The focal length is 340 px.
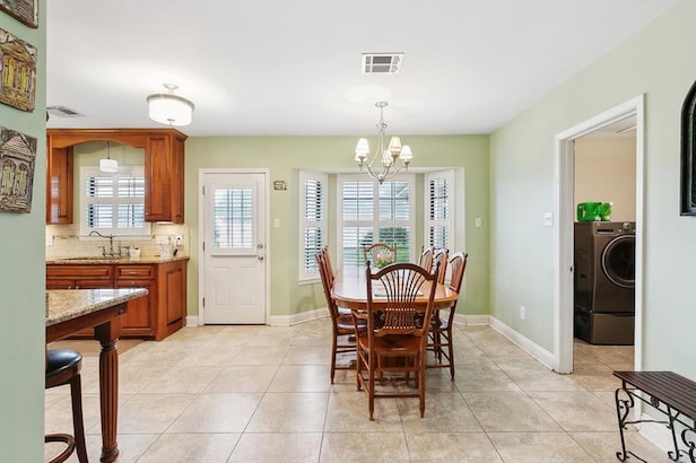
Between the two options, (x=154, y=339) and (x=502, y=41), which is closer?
(x=502, y=41)

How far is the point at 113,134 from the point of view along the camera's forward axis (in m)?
4.15

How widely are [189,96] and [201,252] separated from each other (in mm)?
2039

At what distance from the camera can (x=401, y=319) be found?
7.38ft

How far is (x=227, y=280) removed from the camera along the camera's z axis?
4.47m

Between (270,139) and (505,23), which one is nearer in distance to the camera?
(505,23)

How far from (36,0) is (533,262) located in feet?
12.1

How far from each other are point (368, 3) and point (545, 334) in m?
3.03

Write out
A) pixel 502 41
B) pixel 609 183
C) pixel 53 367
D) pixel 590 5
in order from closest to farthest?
1. pixel 53 367
2. pixel 590 5
3. pixel 502 41
4. pixel 609 183

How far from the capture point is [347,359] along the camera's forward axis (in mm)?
3220

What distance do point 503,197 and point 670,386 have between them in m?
2.66

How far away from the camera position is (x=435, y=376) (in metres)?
2.85

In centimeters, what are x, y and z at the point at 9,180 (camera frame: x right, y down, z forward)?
(-88, -13, 89)

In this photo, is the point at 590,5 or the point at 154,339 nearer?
the point at 590,5

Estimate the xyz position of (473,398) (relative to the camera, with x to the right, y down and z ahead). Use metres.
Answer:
(0.91, 1.21, 2.46)

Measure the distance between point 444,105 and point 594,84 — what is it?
1.22m

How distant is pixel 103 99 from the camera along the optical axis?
323 cm

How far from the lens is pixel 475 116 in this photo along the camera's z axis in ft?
12.2

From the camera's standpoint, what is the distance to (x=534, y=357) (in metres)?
3.23

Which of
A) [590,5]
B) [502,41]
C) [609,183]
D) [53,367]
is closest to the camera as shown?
[53,367]

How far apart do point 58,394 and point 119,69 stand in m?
2.51

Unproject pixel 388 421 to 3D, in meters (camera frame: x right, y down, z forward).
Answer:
(0.25, 1.21, 2.15)

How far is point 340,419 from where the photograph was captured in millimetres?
2187
